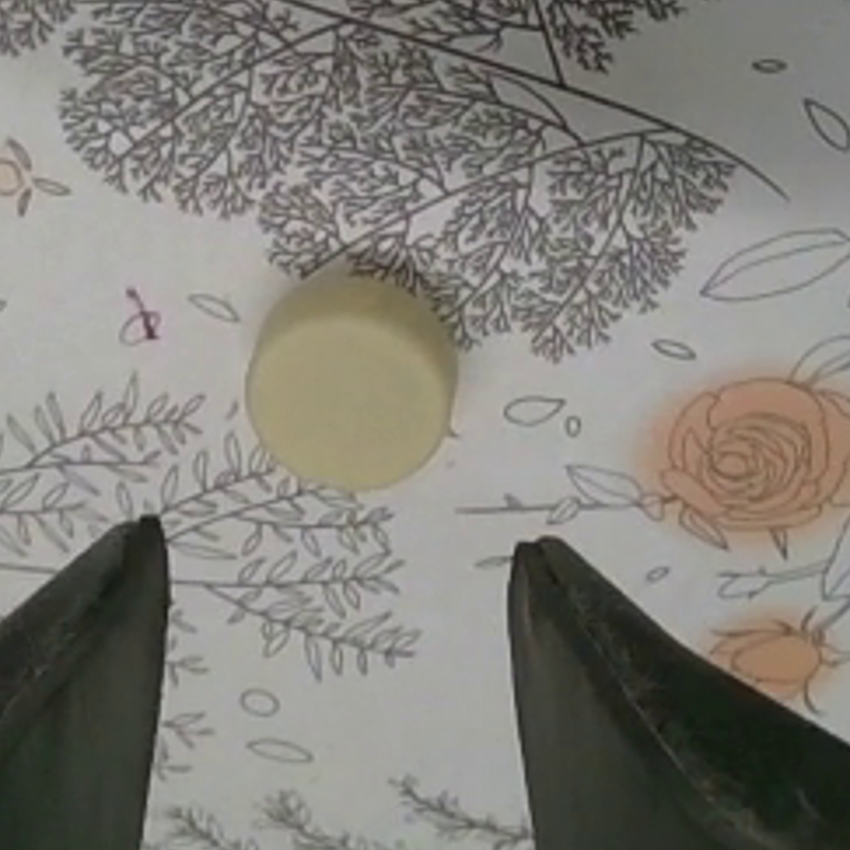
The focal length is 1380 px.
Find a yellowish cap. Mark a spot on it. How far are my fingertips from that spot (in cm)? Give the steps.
Where the fingertips would meet: pixel (333, 556), depth ≈ 14.9 cm
Yellowish cap: pixel (351, 379), depth ≈ 19.3 cm
Ahead = object depth - fingertip depth = 19.3 - 14.9 = 4.4 cm
Right of the fingertips ≈ 0.2 cm
Down from the fingertips ≈ -1.9 cm
Straight-line distance = sqrt(ahead^2 + right^2 + down^2) = sqrt(4.4^2 + 0.2^2 + (-1.9)^2) = 4.8 cm
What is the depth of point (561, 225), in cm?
19.0
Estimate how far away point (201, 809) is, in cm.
25.2
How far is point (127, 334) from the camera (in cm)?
20.7
